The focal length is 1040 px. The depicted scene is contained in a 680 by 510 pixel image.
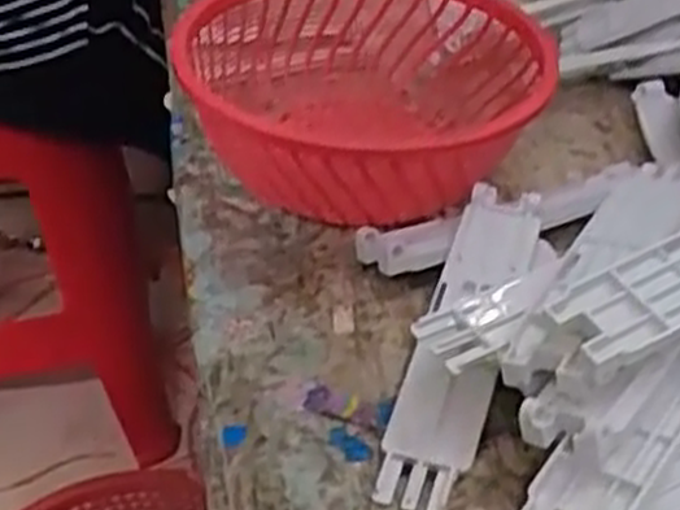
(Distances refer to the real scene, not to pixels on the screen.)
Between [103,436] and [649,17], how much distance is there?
0.875 meters

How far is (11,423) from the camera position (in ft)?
4.321

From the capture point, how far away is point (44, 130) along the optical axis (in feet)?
3.490

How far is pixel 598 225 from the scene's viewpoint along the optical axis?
0.518 m

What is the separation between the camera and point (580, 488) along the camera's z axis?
404mm

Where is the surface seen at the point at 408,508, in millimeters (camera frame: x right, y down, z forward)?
(28, 104, 431)

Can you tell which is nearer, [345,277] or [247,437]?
[247,437]

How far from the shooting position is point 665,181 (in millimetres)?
551

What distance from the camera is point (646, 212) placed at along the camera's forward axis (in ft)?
1.724

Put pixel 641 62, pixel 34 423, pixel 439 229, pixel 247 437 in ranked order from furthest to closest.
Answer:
pixel 34 423 → pixel 641 62 → pixel 439 229 → pixel 247 437

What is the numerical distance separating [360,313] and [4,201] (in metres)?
1.460

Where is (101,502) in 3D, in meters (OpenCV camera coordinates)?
(-0.257, 0.268, 1.129)

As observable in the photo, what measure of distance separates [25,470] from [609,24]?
917 millimetres

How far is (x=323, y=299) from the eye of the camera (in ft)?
1.775

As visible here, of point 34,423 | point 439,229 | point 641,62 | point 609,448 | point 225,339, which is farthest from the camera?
point 34,423

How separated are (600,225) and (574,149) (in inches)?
6.58

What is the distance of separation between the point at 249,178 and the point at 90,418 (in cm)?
83.7

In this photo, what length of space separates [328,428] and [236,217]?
0.174 m

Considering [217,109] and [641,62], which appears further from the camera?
[641,62]

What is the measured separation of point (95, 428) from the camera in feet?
4.369

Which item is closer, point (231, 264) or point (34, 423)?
point (231, 264)

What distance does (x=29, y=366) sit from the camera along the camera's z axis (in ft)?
4.142

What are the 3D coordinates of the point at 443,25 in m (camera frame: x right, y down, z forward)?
(0.070, -0.156, 0.704)
